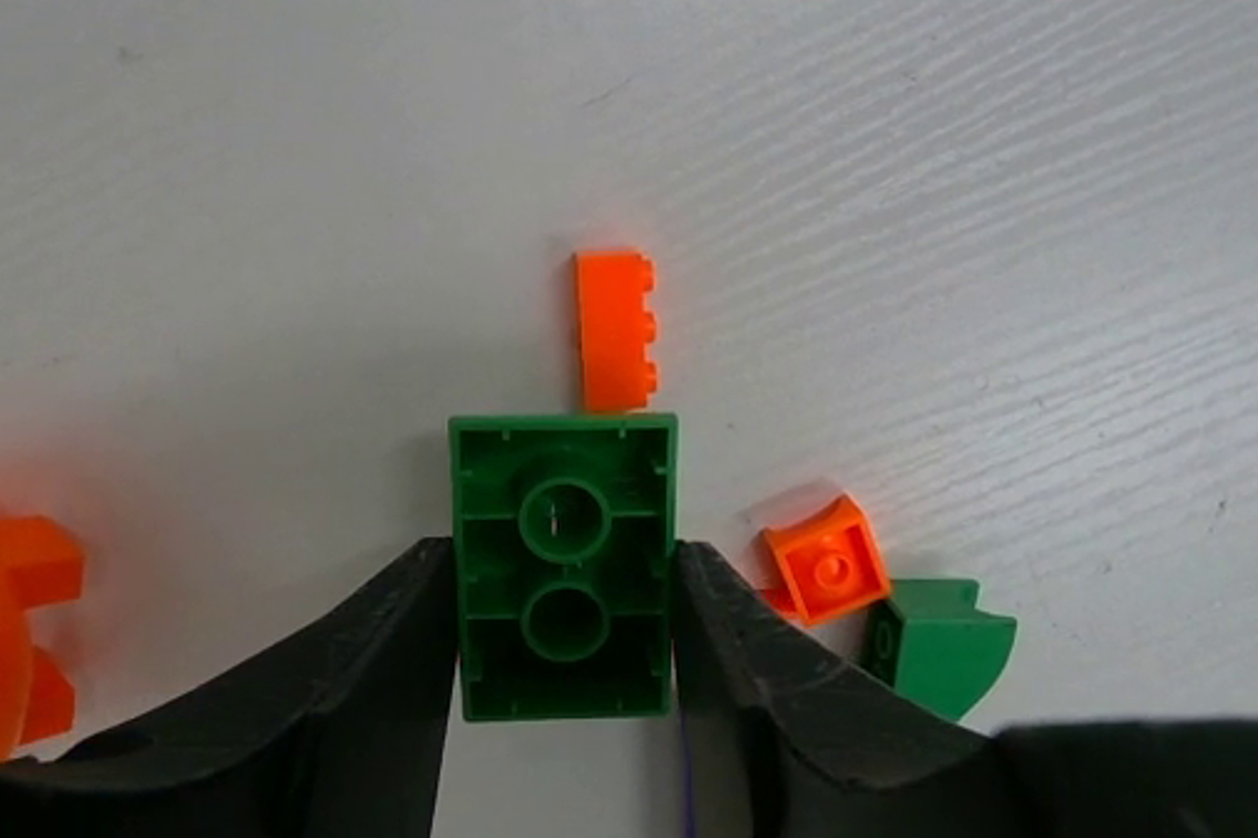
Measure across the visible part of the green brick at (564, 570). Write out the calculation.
Real span ≈ 4.6 cm
Opposite edges: (564, 416), (564, 717)
Apparent span = 717 − 416 = 301 px
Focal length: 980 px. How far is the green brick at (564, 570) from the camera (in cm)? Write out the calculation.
Depth = focal length × real span ÷ apparent span = 980 × 4.6 ÷ 301 = 15.0 cm
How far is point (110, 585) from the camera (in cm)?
16.2
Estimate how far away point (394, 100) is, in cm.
14.2
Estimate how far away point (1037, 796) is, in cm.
3.3
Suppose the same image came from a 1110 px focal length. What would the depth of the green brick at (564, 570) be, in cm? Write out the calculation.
Depth = focal length × real span ÷ apparent span = 1110 × 4.6 ÷ 301 = 17.0 cm
